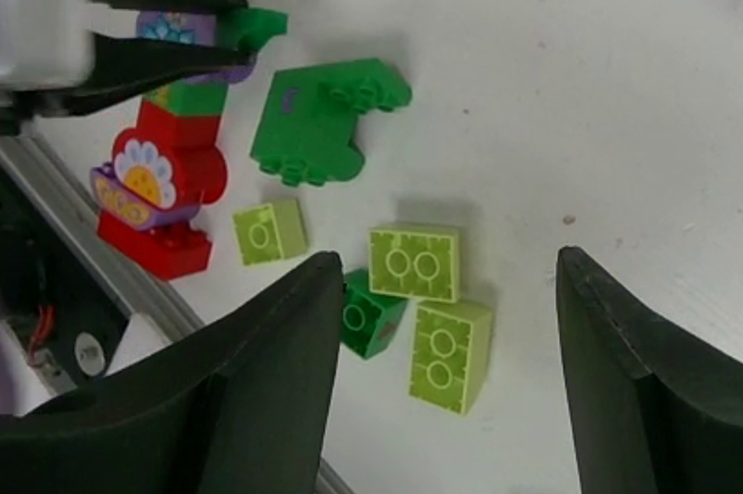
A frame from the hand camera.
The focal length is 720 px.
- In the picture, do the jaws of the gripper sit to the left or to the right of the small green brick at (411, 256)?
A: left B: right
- B
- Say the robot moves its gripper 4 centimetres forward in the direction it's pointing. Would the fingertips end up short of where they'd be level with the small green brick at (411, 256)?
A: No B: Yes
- B
